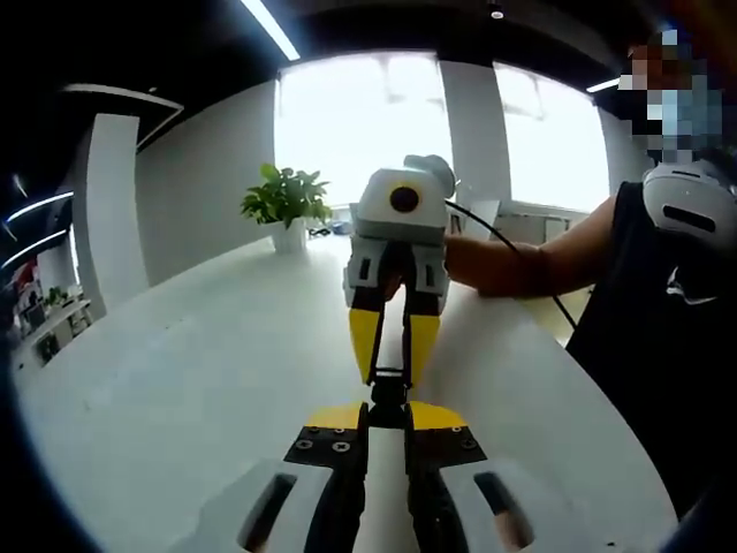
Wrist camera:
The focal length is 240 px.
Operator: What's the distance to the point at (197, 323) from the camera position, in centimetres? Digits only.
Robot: 36
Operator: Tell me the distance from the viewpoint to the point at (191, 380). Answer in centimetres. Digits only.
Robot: 21
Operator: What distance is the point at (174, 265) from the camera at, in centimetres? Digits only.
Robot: 224
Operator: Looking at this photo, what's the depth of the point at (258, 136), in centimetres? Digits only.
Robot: 191
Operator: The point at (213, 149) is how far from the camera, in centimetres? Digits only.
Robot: 188
